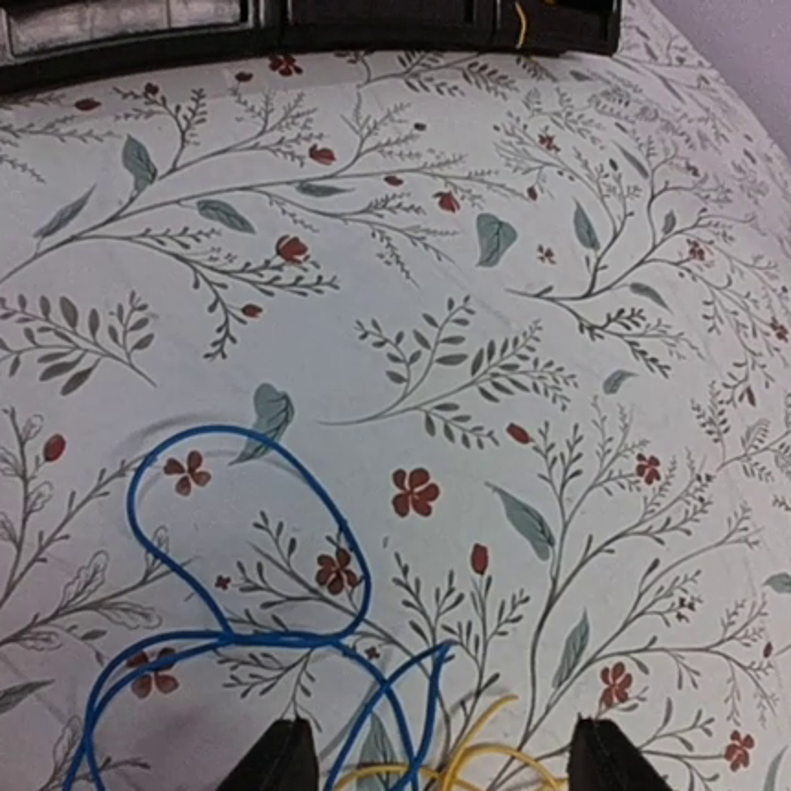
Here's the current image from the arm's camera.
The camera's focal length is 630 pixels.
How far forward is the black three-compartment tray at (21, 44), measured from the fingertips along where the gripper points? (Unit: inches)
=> 4.8 in forward.
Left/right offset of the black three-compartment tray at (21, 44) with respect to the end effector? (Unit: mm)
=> Estimate: 138 mm to the left.
